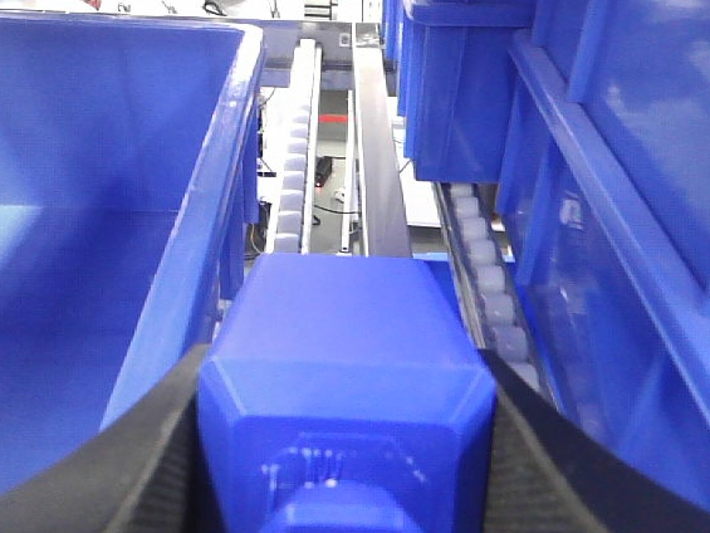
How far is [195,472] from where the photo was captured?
0.097 m

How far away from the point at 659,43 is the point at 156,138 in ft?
1.246

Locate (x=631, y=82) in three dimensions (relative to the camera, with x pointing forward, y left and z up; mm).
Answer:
(333, -148, 99)

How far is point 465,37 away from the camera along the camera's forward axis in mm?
525

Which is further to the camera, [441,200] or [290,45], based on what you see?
[290,45]

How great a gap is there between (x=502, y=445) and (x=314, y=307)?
0.043m

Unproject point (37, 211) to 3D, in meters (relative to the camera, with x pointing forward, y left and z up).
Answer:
(0.545, 0.280, 0.048)

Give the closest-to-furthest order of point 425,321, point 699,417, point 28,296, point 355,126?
point 425,321
point 699,417
point 28,296
point 355,126

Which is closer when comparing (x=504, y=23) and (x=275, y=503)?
(x=275, y=503)

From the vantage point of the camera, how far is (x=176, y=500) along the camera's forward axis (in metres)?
0.086

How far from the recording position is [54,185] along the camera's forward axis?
540 mm

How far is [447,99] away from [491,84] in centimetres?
4.0

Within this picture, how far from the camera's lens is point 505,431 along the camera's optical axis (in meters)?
0.091

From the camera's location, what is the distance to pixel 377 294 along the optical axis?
129mm

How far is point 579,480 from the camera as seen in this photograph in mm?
74

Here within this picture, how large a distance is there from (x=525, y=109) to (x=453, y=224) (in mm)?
141

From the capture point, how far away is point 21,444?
0.364 meters

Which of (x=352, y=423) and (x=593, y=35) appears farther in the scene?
(x=593, y=35)

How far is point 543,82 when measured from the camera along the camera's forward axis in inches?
17.03

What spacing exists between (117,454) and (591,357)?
35.4 centimetres

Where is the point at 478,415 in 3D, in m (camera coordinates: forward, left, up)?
(0.091, -0.018, -0.021)

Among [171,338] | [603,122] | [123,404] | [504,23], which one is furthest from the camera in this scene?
[504,23]

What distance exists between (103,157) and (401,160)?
288mm
